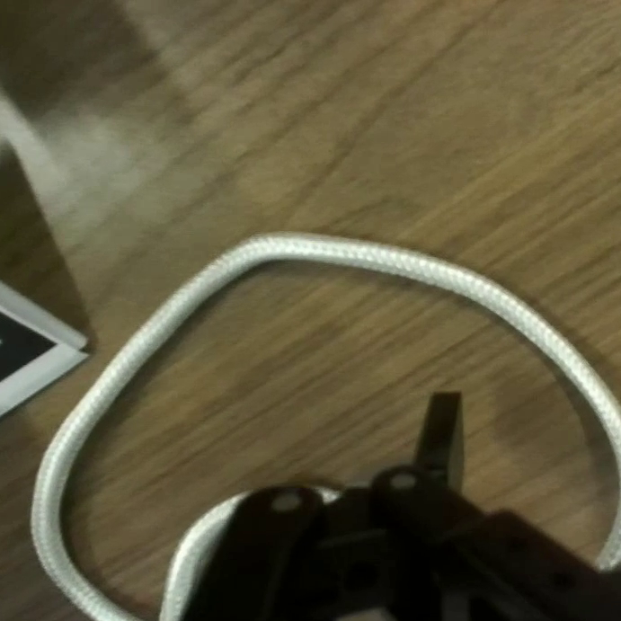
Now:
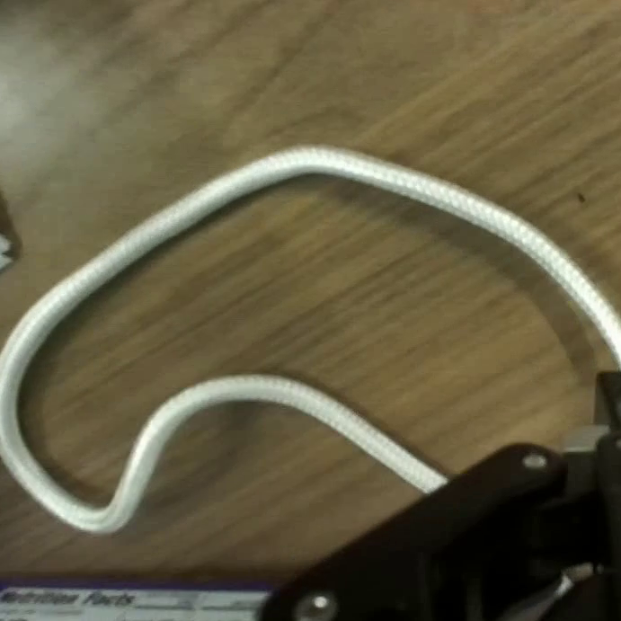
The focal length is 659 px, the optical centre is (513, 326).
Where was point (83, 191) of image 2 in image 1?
[152, 287]
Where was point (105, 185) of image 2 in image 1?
[173, 281]
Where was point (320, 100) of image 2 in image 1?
[376, 191]
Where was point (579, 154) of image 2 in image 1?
out of view
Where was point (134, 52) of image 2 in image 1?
[199, 155]
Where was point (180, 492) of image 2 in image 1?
hidden
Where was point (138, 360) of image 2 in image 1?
[204, 447]
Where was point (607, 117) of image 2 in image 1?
out of view
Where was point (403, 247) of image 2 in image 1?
[461, 331]
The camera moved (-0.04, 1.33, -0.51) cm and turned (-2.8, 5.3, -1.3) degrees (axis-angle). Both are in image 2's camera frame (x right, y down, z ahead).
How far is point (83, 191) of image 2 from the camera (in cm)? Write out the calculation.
In image 1: (152, 287)
Lens distortion: small
With the camera's turn undone = (152, 287) rotated by (2.8, -5.3, 1.3) degrees = (68, 242)
Shift in y = 242 - 191 = 51 px
Pixels from centre = 242 - 326 = -84 px
Depth = (focal length · move down - pixels from centre · move ahead) / shift = (659 · 1.33 - (-84) · (-0.51)) / 51 = (876.47 - 42.84) / 51 = 833.63 / 51 = 16.3 cm
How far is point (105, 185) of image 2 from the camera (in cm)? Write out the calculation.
In image 1: (173, 281)
Lens distortion: small
With the camera's turn undone = (173, 281) rotated by (2.8, -5.3, 1.3) degrees = (91, 236)
Shift in y = 236 - 185 = 51 px
Pixels from centre = 236 - 326 = -90 px
Depth = (focal length · move down - pixels from centre · move ahead) / shift = (659 · 1.33 - (-90) · (-0.51)) / 51 = (876.47 - 45.9) / 51 = 830.57 / 51 = 16.3 cm
